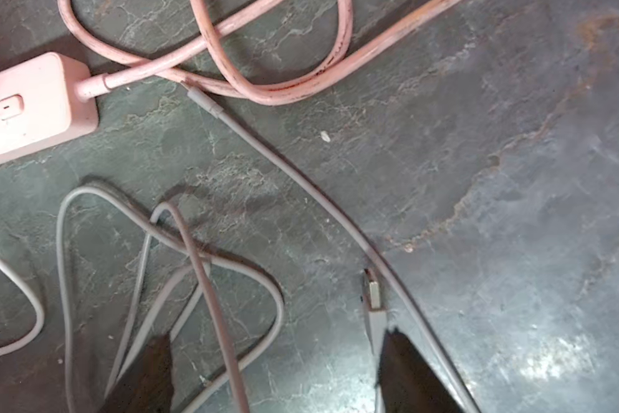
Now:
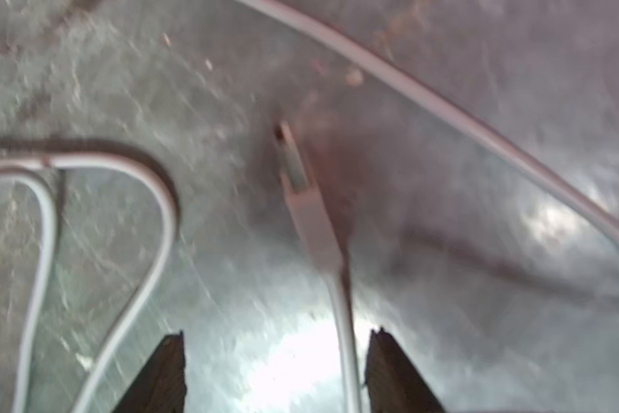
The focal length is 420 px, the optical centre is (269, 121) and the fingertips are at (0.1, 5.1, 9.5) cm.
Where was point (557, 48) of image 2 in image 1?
[515, 262]
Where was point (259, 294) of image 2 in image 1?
[331, 361]
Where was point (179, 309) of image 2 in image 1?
[278, 360]
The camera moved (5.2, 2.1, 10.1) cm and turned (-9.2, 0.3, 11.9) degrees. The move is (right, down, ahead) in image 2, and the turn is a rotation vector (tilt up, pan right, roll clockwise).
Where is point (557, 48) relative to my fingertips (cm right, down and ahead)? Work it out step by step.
Match in image 1: (515, 262)
Lens distortion: small, but non-square pixels can throw off triangulation
Estimated depth ~ 9.7 cm
Right of the camera = (x - centre x) * depth / focal length = (557 - 269) * 9.7 / 420 = 6.7 cm
Down from the camera = (y - centre y) * depth / focal length = (48 - 121) * 9.7 / 420 = -1.7 cm
Offset = (right, down, depth) - fingertips = (6.7, -1.7, 9.7) - (0.1, 5.1, 9.5) = (6.6, -6.8, 0.2) cm
If I closed now, would that point be between the fingertips? no
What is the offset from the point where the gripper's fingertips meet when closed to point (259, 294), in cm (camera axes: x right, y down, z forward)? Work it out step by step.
Match in image 1: (331, 361)
Lens distortion: small
Corrected for the turn = (331, 361) rotated by (9.2, -0.3, -11.9) degrees = (363, 263)
Shift in x = 363 - 259 = 104 px
Pixels from centre = 363 - 269 = 94 px
Depth = (focal length * move right - pixels from centre * move ahead) / shift = (420 * 5.2 - 94 * 10.1) / 104 = (2184 - 949.4) / 104 = 1234.6 / 104 = 11.9 cm
Right of the camera ~ -0.3 cm
Down from the camera ~ 4.5 cm
Offset = (right, down, depth) - fingertips = (-0.3, 4.5, 11.9) - (0.1, 5.1, 9.5) = (-0.4, -0.6, 2.4) cm
If I closed now, would that point be between the fingertips? no
